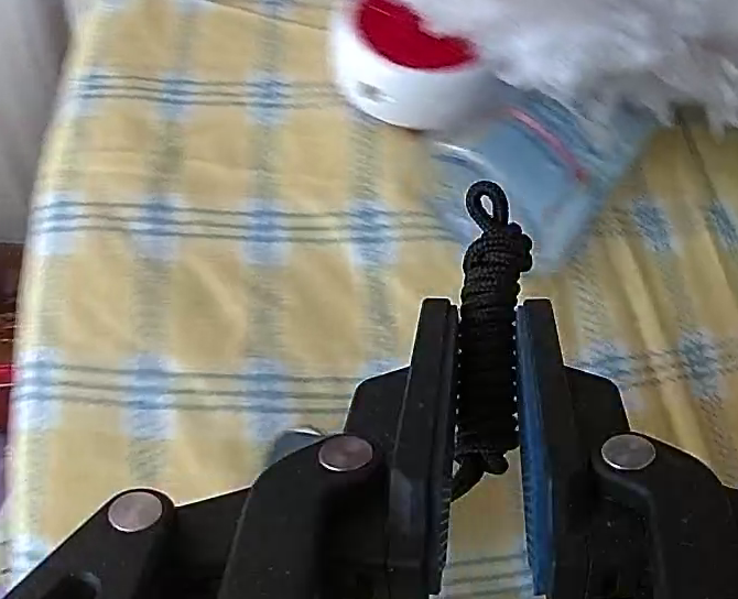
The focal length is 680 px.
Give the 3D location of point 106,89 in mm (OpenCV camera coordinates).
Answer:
(-83, -60, 194)

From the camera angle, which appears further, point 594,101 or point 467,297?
point 594,101

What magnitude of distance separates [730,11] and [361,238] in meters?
0.111

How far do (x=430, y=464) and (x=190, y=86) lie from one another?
0.505 feet

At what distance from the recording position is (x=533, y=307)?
118 millimetres

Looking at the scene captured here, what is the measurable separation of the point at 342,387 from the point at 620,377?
72 mm

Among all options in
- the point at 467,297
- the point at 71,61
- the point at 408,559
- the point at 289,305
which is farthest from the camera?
the point at 71,61

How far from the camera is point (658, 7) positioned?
5.28 inches

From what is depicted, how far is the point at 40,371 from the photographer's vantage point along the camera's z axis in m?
0.156

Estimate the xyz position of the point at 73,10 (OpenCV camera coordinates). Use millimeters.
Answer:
(-176, -154, 341)

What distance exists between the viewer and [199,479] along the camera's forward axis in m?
0.151

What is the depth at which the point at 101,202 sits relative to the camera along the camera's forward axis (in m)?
0.178

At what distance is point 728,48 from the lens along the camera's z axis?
14.5 cm

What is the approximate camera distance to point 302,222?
0.183m

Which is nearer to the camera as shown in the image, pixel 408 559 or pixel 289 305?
pixel 408 559

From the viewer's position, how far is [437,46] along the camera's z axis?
0.180m

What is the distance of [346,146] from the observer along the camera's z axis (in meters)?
0.195

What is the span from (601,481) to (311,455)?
3.7 cm

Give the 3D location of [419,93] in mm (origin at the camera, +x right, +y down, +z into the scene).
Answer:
(13, -56, 180)

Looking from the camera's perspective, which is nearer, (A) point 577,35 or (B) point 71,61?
(A) point 577,35

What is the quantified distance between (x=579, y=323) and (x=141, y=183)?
0.126 m

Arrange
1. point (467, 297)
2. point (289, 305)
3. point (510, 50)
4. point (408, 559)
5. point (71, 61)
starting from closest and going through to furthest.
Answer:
point (408, 559), point (467, 297), point (510, 50), point (289, 305), point (71, 61)
